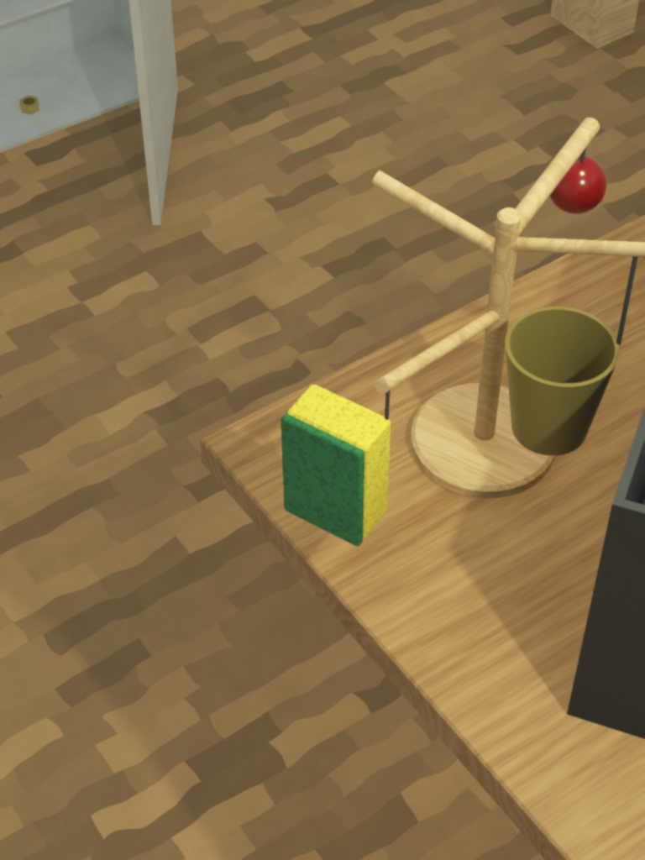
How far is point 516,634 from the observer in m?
1.090

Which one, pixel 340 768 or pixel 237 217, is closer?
pixel 340 768

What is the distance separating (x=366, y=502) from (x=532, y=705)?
182 millimetres

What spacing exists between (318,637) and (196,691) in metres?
0.181

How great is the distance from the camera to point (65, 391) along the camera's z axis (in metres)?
2.417

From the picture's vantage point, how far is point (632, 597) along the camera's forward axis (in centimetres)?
93.5

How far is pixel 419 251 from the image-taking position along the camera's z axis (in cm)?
263.3

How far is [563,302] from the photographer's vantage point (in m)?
1.313

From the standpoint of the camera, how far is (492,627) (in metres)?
1.094

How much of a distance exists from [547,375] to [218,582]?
3.698ft

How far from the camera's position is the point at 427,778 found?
1.971 metres

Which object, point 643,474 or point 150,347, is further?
point 150,347

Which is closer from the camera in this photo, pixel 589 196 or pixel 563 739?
pixel 563 739

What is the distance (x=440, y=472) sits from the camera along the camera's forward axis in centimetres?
117.1

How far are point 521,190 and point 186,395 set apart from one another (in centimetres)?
74.0

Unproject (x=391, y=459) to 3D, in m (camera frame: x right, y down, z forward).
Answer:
(0.053, 0.023, 1.197)

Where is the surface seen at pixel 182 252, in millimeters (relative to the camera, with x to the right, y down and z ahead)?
(-233, -297, 2631)

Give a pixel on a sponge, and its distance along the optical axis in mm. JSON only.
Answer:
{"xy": [335, 464], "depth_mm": 987}
